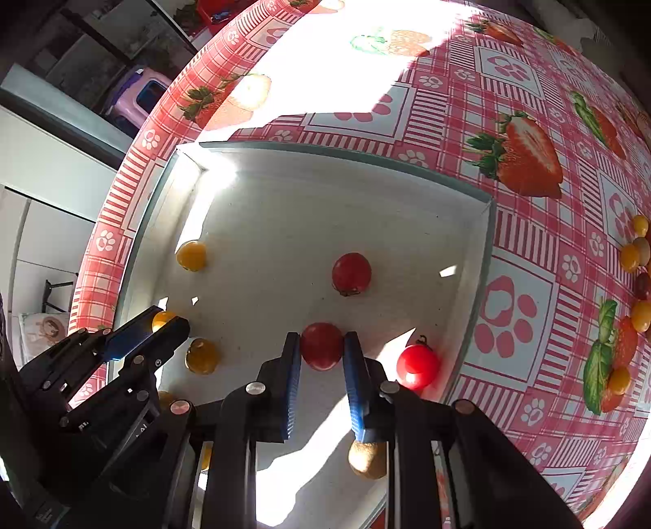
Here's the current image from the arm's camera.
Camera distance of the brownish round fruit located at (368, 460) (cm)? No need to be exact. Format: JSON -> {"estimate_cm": 10}
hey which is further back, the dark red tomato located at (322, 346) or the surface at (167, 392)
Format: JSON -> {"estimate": "surface at (167, 392)"}
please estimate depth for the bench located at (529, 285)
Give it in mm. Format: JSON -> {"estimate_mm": 107}
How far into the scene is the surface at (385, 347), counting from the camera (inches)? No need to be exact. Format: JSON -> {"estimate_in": 5}
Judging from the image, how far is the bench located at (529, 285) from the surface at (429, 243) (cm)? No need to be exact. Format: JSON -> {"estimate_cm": 7}
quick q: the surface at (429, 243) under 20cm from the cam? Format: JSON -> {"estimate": true}
